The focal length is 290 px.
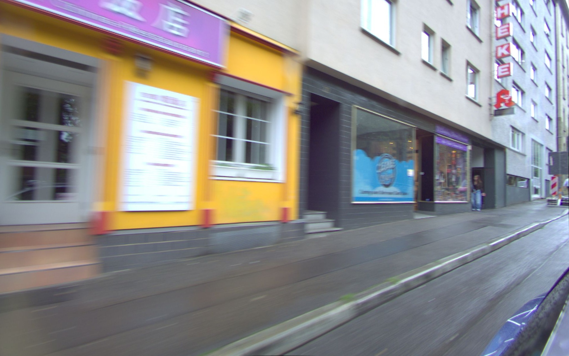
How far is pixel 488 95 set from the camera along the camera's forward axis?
13247mm

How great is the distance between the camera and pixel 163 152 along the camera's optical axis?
14.1 ft

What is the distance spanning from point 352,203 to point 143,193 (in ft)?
15.7

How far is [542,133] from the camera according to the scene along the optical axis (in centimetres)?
2198

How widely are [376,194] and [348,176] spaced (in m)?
1.30

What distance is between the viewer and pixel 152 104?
4178 millimetres

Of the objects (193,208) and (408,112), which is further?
(408,112)

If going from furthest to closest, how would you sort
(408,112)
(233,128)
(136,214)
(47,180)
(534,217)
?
(534,217) → (408,112) → (233,128) → (47,180) → (136,214)

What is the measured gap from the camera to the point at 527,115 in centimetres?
1921

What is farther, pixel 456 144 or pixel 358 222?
pixel 456 144

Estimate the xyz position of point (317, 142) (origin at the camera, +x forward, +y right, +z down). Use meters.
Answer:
(7.59, 0.96, -0.80)

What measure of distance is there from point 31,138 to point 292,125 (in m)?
4.26

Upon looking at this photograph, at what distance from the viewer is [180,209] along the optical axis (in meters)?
4.43

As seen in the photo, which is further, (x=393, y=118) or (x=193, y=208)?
(x=393, y=118)

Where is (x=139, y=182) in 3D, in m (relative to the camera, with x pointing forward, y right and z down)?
(4.08, -1.96, 0.10)

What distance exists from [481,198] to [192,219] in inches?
546

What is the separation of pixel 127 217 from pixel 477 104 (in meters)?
13.5

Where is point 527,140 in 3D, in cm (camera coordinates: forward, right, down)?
(1941, 1627, -218)

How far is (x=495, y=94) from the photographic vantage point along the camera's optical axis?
44.4 feet

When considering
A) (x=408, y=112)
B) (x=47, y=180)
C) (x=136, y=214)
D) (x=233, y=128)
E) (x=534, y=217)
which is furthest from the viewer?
(x=534, y=217)

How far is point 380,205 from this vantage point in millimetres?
7937

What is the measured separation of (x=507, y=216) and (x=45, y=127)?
13.4 meters

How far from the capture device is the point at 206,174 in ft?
15.4
